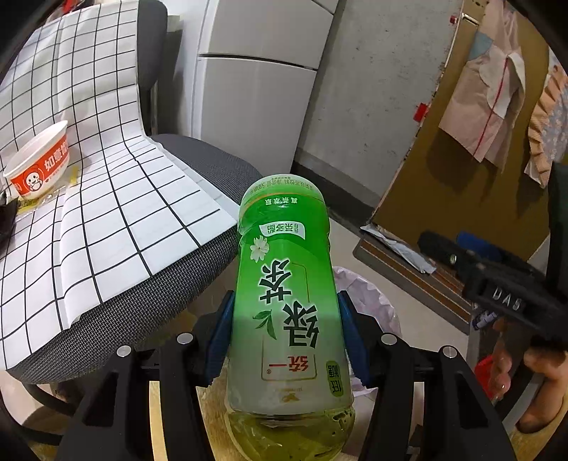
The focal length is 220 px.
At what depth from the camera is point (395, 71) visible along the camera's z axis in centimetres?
54.5

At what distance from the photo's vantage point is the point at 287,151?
0.849 m

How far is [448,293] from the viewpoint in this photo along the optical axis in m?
0.818

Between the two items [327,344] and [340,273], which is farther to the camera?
[340,273]

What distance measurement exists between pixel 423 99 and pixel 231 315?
0.885m

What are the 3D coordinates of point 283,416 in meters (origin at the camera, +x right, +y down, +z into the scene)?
(-0.001, 0.066, 0.063)

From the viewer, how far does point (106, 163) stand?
0.798 ft

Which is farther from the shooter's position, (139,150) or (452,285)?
(452,285)

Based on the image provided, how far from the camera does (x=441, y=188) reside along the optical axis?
2.076 ft

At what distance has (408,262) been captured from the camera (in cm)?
89.5

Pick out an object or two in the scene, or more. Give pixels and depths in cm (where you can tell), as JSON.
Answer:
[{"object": "red-and-white paper bowl", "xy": [39, 166]}, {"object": "green tea bottle", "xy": [286, 305], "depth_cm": 9.4}, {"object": "checked cloth", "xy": [107, 220], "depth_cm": 16.4}]

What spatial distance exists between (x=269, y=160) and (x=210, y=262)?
27.27 inches

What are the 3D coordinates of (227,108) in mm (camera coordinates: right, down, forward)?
(-151, -341, 472)

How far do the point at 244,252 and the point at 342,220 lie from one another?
0.955 m

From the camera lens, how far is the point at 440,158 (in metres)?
0.579

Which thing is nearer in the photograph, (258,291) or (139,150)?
(258,291)

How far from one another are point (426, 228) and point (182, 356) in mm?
922

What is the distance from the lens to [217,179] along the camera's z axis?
0.760 ft
